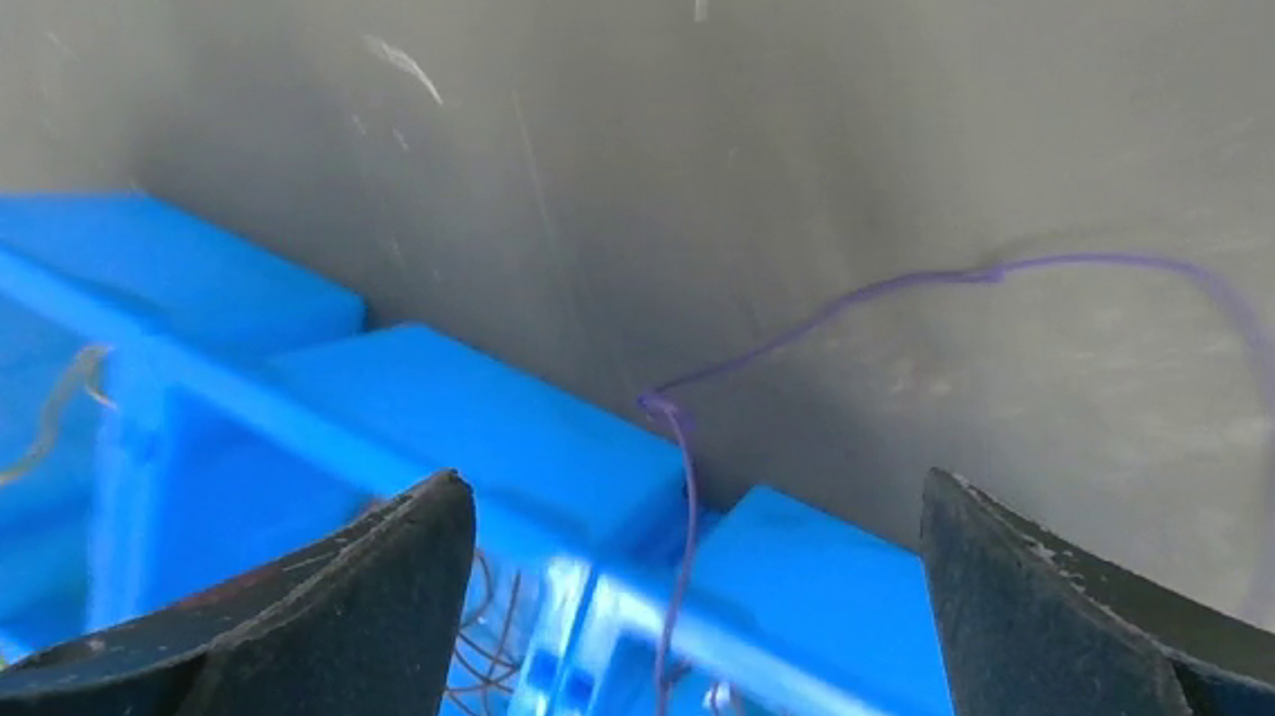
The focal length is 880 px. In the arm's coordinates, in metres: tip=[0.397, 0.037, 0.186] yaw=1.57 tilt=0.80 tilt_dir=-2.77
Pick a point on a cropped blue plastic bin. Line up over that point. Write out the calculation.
Cropped blue plastic bin: at (804, 616)
Where the gripper would land: (866, 364)
Gap right in the picture: about 0.000 m
Gap up in the picture: about -0.055 m
Picture right, in the arm's axes = (cos(yaw), sin(yaw)) = (cos(1.57), sin(1.57)) = (0.001, 1.000)
Picture up, in the arm's axes = (-sin(yaw), cos(yaw)) = (-1.000, 0.001)
Move = gap right * picture right + gap up * picture up = 0.000 * (0.001, 1.000) + (-0.055) * (-1.000, 0.001) = (0.055, 0.000) m
New position = tip + move = (0.397, 0.037) + (0.055, 0.000) = (0.452, 0.037) m
Distance to move = sqrt(0.055^2 + 0.000^2) = 0.055 m
Lined up before the move (within 0.02 m)? 0.055 >= 0.02, so no
